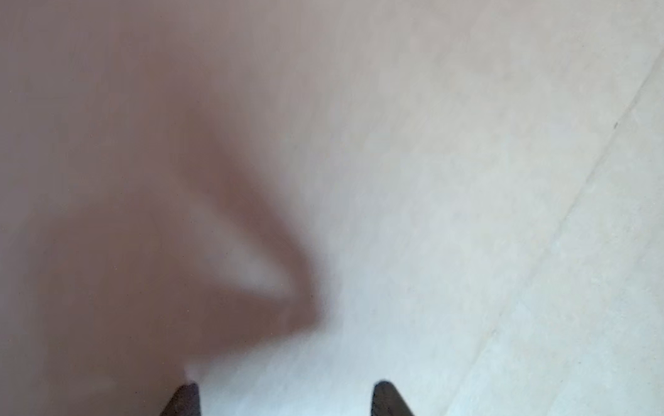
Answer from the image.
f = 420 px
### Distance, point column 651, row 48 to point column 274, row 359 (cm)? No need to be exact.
The actual distance between point column 651, row 48 and point column 274, row 359 is close to 18 cm.

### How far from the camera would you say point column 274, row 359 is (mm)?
Along the camera's viewing axis, point column 274, row 359 is 122 mm out.

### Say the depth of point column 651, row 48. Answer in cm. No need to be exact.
Point column 651, row 48 is at a depth of 17 cm.

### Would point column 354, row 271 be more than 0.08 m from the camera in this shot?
Yes

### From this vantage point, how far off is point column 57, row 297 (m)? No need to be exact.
Point column 57, row 297 sits 0.09 m from the camera.

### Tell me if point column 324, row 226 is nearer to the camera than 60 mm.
No

